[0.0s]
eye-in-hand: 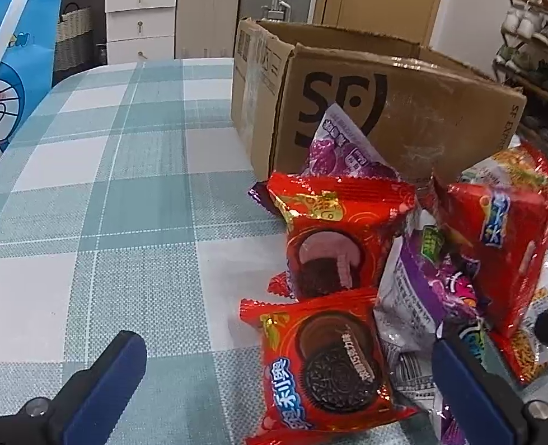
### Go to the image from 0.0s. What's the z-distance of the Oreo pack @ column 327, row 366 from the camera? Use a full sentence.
From the lens, the Oreo pack @ column 327, row 366 is about 150 mm away.

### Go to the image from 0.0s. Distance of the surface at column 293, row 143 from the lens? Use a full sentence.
Along the camera's viewing axis, the surface at column 293, row 143 is 251 mm out.

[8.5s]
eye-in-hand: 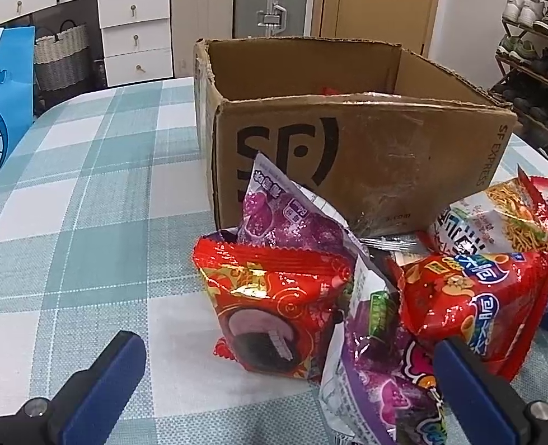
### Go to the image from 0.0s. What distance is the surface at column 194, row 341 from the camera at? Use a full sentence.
Measured from the camera, the surface at column 194, row 341 is 198 mm away.

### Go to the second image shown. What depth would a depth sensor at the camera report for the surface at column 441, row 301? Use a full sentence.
The estimated depth of the surface at column 441, row 301 from the camera is 145 mm.

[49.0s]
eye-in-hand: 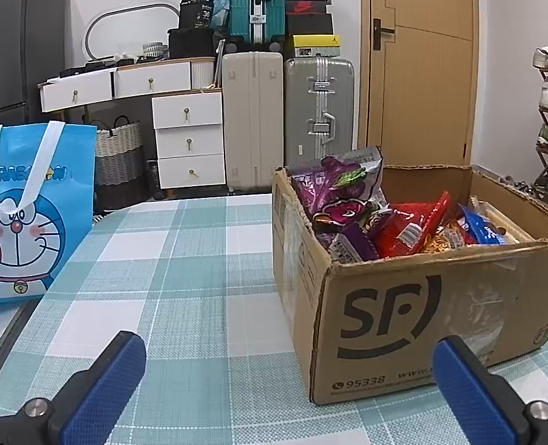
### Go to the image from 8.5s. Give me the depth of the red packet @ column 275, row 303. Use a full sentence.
Seen from the camera, the red packet @ column 275, row 303 lies at a depth of 162 mm.

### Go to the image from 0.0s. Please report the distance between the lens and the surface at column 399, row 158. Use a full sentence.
The z-distance from the camera to the surface at column 399, row 158 is 281 mm.

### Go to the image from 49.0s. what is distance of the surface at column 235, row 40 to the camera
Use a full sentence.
Along the camera's viewing axis, the surface at column 235, row 40 is 2078 mm out.

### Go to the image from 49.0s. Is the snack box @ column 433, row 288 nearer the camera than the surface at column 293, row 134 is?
Yes

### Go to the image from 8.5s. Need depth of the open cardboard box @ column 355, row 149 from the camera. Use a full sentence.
The distance between the lens and the open cardboard box @ column 355, row 149 is 229 mm.

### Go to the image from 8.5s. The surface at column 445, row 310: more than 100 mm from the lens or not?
Yes

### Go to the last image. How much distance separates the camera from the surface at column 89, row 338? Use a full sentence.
The surface at column 89, row 338 has a depth from the camera of 309 mm.

